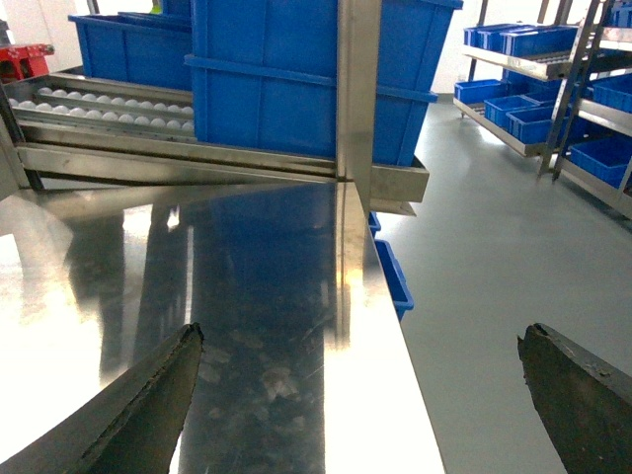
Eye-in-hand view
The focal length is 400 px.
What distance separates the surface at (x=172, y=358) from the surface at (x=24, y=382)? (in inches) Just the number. 14.1
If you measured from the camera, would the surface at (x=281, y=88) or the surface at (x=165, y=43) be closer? surface at (x=281, y=88)
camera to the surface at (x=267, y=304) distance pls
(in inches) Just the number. 17.4
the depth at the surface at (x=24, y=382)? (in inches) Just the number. 13.6
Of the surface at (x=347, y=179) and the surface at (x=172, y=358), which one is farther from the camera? surface at (x=347, y=179)
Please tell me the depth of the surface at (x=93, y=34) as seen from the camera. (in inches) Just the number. 43.3
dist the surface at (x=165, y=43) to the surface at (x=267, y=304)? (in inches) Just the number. 40.1
